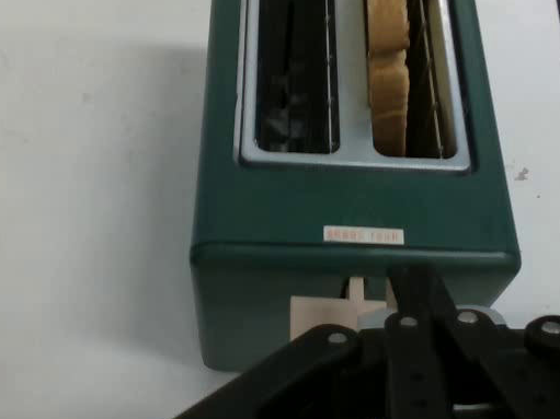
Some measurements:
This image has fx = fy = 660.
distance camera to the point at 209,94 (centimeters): 29
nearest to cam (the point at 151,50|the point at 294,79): point at 294,79
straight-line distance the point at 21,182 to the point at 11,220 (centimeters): 3
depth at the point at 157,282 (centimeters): 43
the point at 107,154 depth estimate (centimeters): 47
